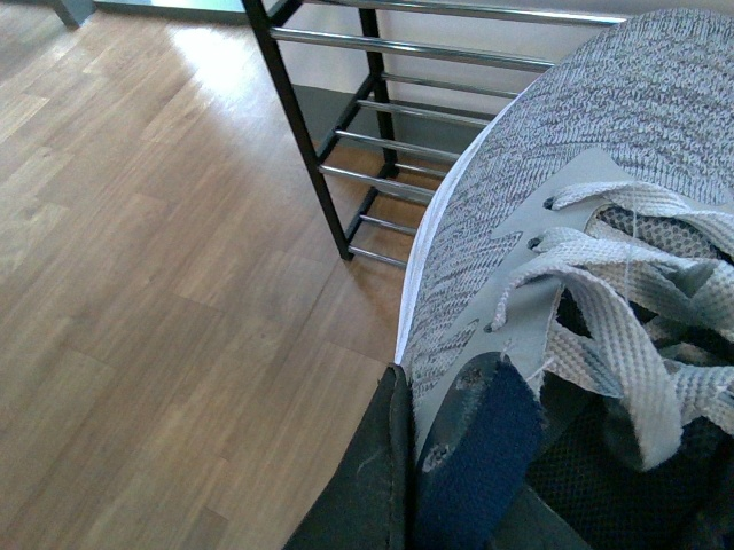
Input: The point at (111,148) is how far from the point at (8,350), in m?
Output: 0.492 metres.
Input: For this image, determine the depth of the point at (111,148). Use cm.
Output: 103.1 centimetres.
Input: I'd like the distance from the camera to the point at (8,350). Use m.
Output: 0.777 metres.
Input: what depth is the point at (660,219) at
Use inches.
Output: 3.5 inches.
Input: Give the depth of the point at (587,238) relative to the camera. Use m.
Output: 0.085 metres.
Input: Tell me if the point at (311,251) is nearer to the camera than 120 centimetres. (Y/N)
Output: Y.
